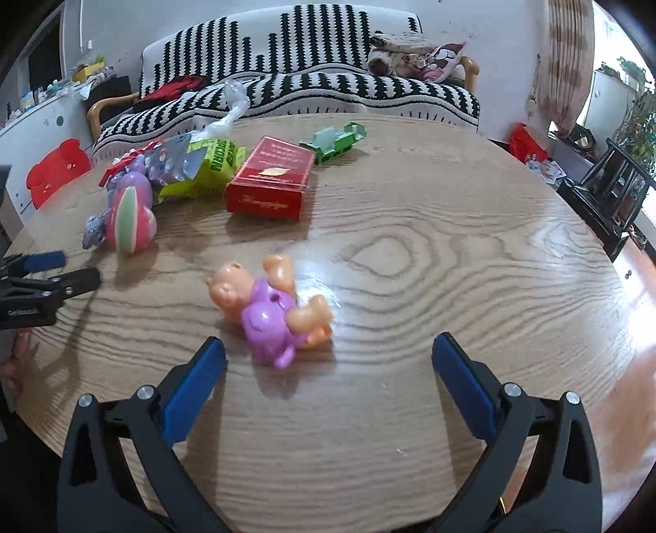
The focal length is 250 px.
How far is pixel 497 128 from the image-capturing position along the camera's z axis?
54.61 inches

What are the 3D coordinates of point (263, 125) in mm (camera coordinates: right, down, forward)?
(-112, -244, 366)

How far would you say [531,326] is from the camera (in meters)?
0.118

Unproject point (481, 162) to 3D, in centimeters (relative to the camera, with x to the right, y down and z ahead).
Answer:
(20.9, -14.7, 27.8)

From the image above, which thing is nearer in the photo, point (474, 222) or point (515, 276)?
point (515, 276)

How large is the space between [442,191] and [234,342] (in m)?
0.214

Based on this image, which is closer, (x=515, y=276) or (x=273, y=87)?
(x=515, y=276)

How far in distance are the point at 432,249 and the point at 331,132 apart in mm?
179

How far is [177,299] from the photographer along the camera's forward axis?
5.35 inches

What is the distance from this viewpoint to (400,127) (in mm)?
355

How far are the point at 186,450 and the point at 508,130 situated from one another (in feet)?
7.514

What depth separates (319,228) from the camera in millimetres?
177

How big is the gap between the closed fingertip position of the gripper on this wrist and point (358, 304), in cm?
2.3

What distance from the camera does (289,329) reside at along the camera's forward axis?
0.100 meters

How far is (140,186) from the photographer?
14.7cm

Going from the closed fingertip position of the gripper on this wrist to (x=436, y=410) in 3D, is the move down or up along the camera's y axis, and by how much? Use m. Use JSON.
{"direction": "down", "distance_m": 0.028}

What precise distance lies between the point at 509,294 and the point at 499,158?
11.43 inches

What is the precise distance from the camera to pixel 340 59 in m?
0.911

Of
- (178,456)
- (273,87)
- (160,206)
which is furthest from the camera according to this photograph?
(273,87)

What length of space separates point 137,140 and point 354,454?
107.6 centimetres

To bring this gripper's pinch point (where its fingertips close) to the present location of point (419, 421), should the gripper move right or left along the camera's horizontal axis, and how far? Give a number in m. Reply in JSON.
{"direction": "right", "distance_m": 0.039}

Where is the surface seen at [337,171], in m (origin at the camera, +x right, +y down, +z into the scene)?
(0.008, -0.097, 0.237)

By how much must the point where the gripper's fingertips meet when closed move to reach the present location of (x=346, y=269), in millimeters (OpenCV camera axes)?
(9, -36, 22)

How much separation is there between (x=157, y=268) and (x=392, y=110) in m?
0.831

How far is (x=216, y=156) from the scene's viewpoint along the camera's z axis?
0.185 m

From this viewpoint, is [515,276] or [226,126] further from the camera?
[226,126]

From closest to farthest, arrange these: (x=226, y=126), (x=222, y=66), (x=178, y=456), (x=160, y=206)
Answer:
1. (x=178, y=456)
2. (x=160, y=206)
3. (x=226, y=126)
4. (x=222, y=66)
